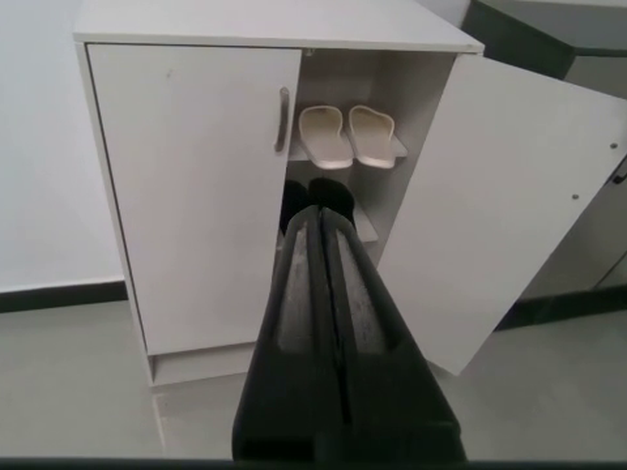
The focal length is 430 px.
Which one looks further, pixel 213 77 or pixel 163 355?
pixel 163 355

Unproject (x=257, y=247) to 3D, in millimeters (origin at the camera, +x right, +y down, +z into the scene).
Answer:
(-89, 20, 678)

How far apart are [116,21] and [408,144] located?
45.2 cm

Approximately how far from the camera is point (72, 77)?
661 mm

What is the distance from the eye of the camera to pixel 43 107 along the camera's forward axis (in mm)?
683

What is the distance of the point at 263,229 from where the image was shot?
65.3 cm

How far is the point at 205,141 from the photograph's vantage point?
51.7 cm

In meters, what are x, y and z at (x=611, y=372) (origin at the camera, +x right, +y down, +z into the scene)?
(0.769, 0.357, 1.150)

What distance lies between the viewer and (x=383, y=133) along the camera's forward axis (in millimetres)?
720

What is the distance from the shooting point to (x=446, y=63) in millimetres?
595

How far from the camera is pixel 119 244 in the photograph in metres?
0.584

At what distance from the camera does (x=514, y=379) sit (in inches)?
42.66

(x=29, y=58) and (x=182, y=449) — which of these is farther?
(x=182, y=449)

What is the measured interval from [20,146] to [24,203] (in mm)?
127

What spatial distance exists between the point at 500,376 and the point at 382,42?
2.959 ft

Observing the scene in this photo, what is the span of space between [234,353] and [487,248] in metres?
0.577

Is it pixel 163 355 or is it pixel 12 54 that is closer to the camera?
pixel 12 54

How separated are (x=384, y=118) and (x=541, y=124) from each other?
238mm

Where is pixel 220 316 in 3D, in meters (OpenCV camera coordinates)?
(-0.172, 0.149, 0.774)

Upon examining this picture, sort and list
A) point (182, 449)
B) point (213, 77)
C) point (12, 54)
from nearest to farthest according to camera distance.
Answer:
point (213, 77) < point (12, 54) < point (182, 449)

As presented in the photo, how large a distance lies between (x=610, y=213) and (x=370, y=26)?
709mm

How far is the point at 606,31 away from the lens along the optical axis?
0.708 m

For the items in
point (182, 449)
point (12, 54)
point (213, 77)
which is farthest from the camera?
point (182, 449)
